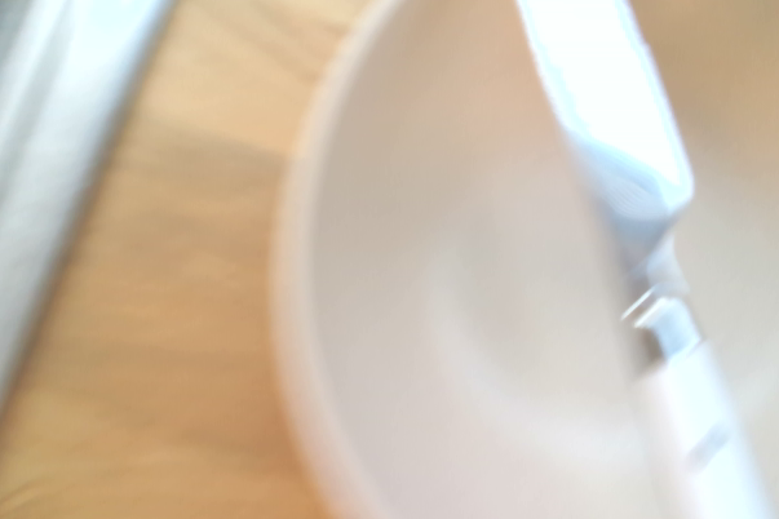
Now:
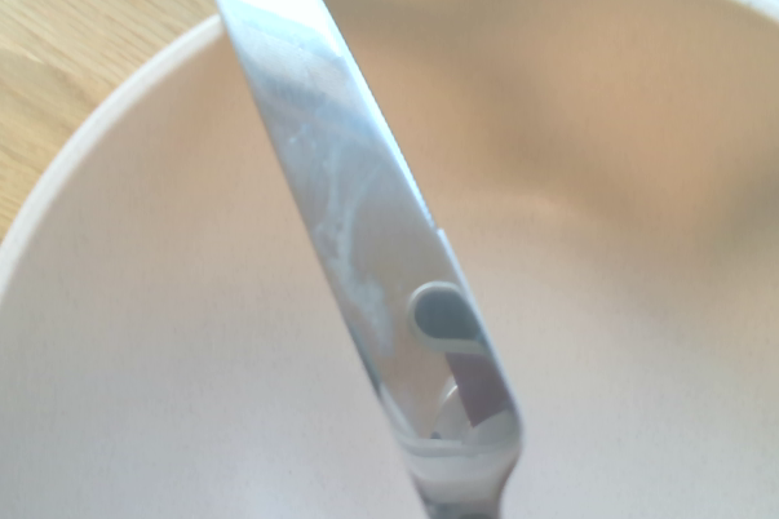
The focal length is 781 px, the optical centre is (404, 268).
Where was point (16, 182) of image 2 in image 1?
[218, 92]
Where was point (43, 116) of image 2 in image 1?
[239, 39]
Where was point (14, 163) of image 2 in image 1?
[216, 76]
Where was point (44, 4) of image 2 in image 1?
out of view
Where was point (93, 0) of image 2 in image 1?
out of view
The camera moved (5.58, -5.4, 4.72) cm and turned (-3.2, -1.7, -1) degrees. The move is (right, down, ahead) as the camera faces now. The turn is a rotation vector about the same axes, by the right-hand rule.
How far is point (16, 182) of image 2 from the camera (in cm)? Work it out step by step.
Match in image 1: (218, 92)
Lens distortion: small
Corrected for the turn = (218, 92) rotated by (3.2, 1.7, 1) degrees = (243, 44)
Parallax in x = 243 - 16 = 227 px
Pixels from centre = 243 - 404 = -161 px
Depth = (focal length · move right - pixels from centre · move ahead) / parallax = (781 · 5.58 - (-161) · 4.72) / 227 = (4357.98 - (-759.92)) / 227 = 5117.9 / 227 = 22.5 cm
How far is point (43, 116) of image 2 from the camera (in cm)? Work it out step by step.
Match in image 1: (239, 39)
Lens distortion: small
Corrected for the turn = (239, 39) rotated by (3.2, 1.7, 1) degrees = (265, -10)
Parallax in x = 265 - 43 = 222 px
Pixels from centre = 265 - 404 = -139 px
Depth = (focal length · move right - pixels from centre · move ahead) / parallax = (781 · 5.58 - (-139) · 4.72) / 222 = (4357.98 - (-656.08)) / 222 = 5014.06 / 222 = 22.6 cm
